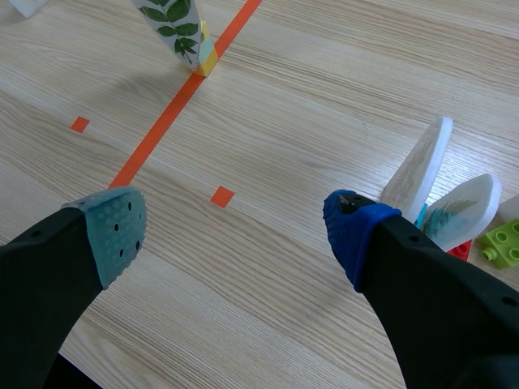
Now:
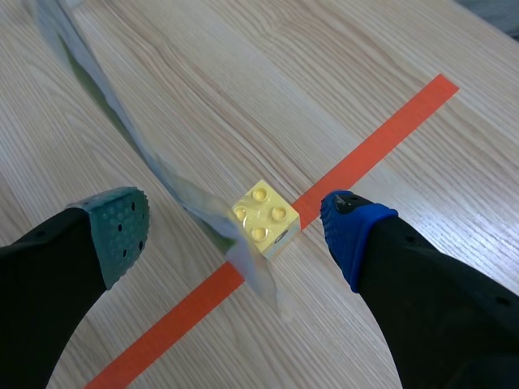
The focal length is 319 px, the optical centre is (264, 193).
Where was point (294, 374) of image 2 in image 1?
[238, 119]
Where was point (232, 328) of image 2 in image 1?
[196, 114]
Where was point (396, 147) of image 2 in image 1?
[259, 10]
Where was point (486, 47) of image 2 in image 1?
out of view
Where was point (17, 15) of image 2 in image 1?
[2, 21]
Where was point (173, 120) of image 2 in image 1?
[129, 38]
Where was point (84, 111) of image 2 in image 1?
[69, 53]
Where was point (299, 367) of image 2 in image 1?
[239, 116]
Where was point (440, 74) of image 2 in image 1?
out of view
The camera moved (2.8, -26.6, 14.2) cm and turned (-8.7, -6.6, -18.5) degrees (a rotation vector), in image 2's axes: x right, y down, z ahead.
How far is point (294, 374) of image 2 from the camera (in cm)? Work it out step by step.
Same point in image 1: (238, 119)
Lens distortion: small
With the camera's turn undone = (238, 119) rotated by (8.7, 6.6, 18.5) degrees = (308, 68)
Parallax in y = 68 - 374 = -306 px
Pixels from centre = 68 - 193 = -125 px
Depth = (focal length * move down - pixels from centre * move ahead) / parallax = (319 * (-26.6) - (-125) * 14.2) / (-306) = (-8485.4 - (-1775)) / (-306) = -6710.4 / (-306) = 21.9 cm
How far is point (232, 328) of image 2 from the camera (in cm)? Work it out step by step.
Same point in image 1: (196, 114)
Lens distortion: small
With the camera's turn undone = (196, 114) rotated by (8.7, 6.6, 18.5) degrees = (268, 50)
Parallax in y = 50 - 328 = -278 px
Pixels from centre = 50 - 193 = -143 px
Depth = (focal length * move down - pixels from centre * move ahead) / parallax = (319 * (-26.6) - (-143) * 14.2) / (-278) = (-8485.4 - (-2030.6)) / (-278) = -6454.8 / (-278) = 23.2 cm
